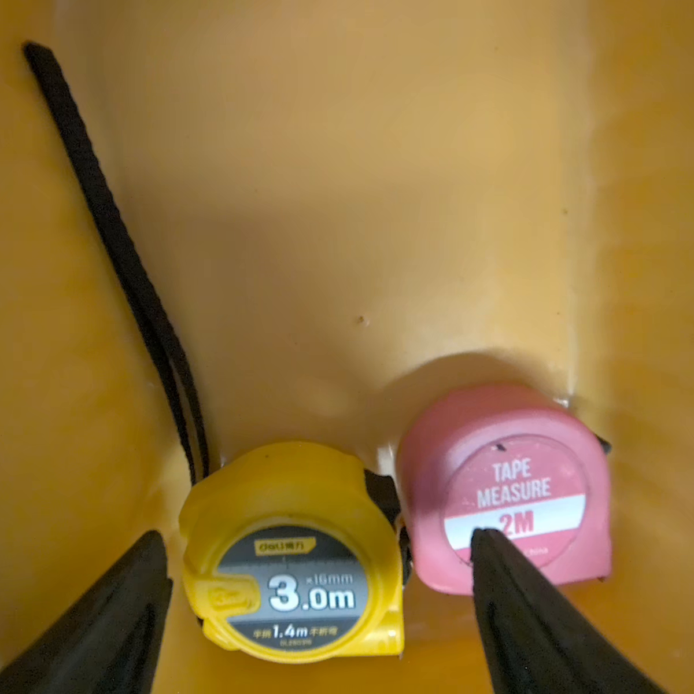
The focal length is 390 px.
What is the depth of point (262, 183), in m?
0.11
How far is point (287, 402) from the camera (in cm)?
12.3
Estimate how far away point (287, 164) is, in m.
0.11
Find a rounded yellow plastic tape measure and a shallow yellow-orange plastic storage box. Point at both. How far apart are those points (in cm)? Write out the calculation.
Rounded yellow plastic tape measure: at (292, 576), depth ≈ 9.9 cm
Shallow yellow-orange plastic storage box: at (431, 196), depth ≈ 10.9 cm
Gap in the image plane ≈ 10.2 cm
Depth gap = 10.9 - 9.9 = 1.0 cm
Distance = √(gap in the image plane² + depth gap²) = √(10.2² + 1.0²) = 10.2 cm
